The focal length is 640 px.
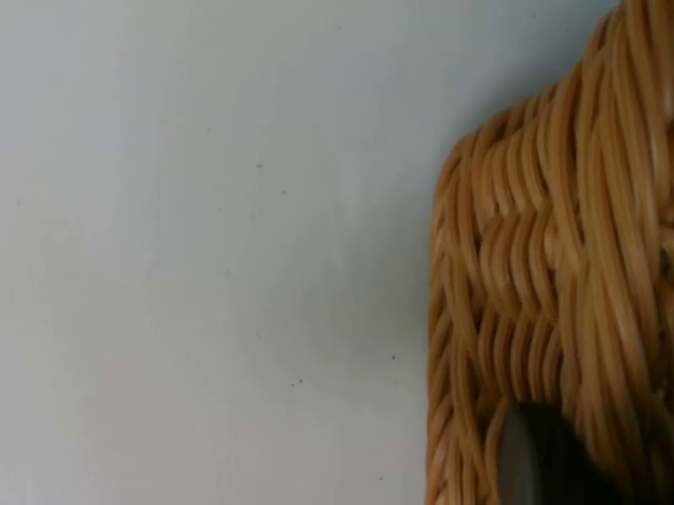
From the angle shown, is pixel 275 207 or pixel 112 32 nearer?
pixel 112 32

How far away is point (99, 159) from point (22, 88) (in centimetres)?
2.1

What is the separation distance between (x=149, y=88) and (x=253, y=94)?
26 millimetres

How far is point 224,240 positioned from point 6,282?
1.99 inches

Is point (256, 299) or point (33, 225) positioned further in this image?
point (256, 299)

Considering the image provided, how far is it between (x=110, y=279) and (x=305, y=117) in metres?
0.07

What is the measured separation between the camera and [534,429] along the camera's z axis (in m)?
0.10

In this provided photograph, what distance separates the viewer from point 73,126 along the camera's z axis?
0.14 metres

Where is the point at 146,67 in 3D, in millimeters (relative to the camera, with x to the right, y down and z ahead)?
(-45, -45, 150)

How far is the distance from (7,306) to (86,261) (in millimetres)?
19

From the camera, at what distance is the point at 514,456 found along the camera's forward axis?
10.5 cm

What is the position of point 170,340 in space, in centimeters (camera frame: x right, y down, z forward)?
(-4.4, 1.9, 16.5)

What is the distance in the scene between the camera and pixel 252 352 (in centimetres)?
17.8

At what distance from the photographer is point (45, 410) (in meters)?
0.15

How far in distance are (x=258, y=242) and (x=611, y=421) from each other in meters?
0.10

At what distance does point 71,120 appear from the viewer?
0.14 m

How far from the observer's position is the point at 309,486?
193 millimetres

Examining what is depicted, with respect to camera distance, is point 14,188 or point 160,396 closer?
point 14,188

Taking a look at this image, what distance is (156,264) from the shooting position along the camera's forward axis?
0.523 feet

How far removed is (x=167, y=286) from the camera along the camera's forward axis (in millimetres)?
162

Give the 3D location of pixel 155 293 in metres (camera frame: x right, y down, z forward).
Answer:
(-0.046, 0.007, 0.161)
